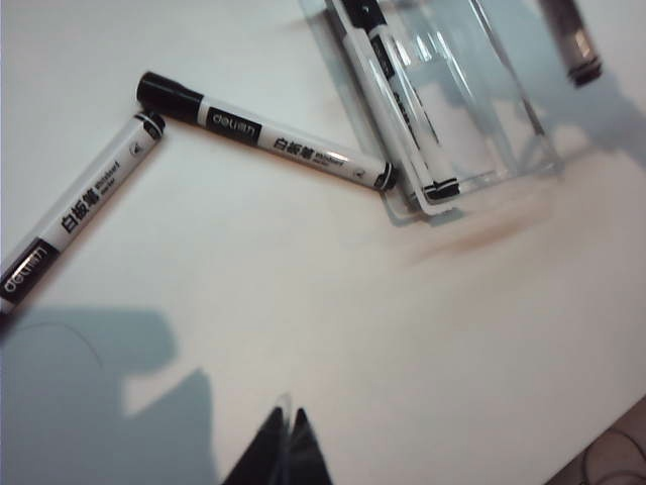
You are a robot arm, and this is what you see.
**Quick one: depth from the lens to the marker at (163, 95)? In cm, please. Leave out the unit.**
23.5

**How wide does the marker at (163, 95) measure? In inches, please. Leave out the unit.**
0.6

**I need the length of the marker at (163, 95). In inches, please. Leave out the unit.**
5.7

